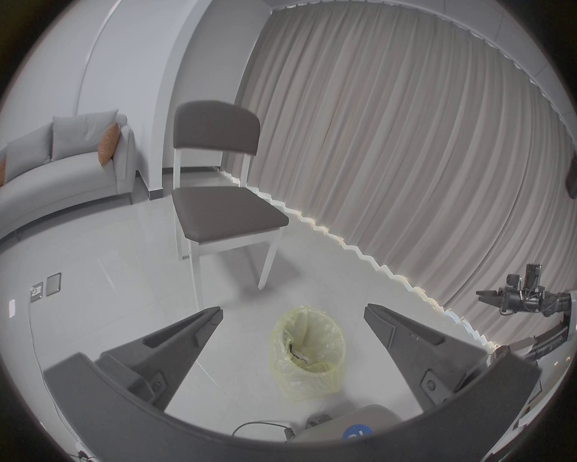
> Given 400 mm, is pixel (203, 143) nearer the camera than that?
No
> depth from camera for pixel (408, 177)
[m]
1.068 m
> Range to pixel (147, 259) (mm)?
676 mm
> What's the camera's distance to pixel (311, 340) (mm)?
518 mm
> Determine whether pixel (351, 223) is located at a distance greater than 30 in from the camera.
Yes
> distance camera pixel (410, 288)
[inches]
48.2 in
